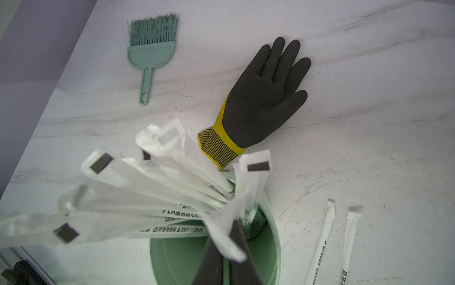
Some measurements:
- Which direction along each gripper axis, and how far, to get the fingertips on the small green brush, in inches?
- Left: 6.6 in, up: 3.7 in, forward: 13.2 in.
- State the gripper-frame displacement from the fingertips to the black-and-yellow work glove. Answer in inches.
- Right: 2.5 in, up: 0.9 in, forward: 8.1 in.
